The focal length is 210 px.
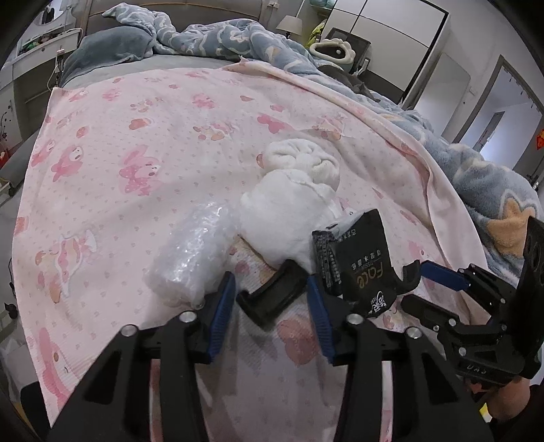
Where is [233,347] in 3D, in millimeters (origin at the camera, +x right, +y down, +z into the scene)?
(-20, 65, 96)

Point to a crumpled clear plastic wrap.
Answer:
(190, 258)

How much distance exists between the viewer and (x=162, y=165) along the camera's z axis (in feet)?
0.535

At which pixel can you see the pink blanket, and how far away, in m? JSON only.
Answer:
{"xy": [136, 136], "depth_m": 0.180}

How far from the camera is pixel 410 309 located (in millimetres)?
130

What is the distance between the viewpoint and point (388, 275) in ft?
0.420

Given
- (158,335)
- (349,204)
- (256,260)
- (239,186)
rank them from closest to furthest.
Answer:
(158,335) < (256,260) < (239,186) < (349,204)

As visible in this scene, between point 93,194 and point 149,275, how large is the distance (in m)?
0.101

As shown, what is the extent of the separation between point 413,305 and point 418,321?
33 millimetres

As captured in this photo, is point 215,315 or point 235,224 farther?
point 235,224

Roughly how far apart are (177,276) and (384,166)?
279 mm

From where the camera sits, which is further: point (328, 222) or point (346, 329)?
point (328, 222)

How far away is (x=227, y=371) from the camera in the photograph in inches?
3.42

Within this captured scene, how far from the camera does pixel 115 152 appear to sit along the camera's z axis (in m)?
0.157

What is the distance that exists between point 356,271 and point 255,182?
4.47 inches

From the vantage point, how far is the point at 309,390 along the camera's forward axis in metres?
0.089

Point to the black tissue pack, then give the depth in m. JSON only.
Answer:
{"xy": [360, 269], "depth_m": 0.117}

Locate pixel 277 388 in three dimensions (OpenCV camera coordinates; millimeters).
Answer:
(4, 88, 87)

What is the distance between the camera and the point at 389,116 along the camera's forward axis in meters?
0.269

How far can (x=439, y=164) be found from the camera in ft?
0.726
